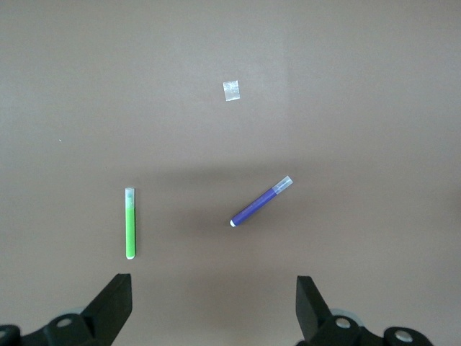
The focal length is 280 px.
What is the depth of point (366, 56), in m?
0.443
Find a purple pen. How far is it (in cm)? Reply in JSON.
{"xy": [261, 202], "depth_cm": 48.5}
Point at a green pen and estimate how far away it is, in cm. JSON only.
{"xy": [130, 224], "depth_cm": 49.5}
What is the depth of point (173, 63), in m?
0.446
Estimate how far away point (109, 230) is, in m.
0.503
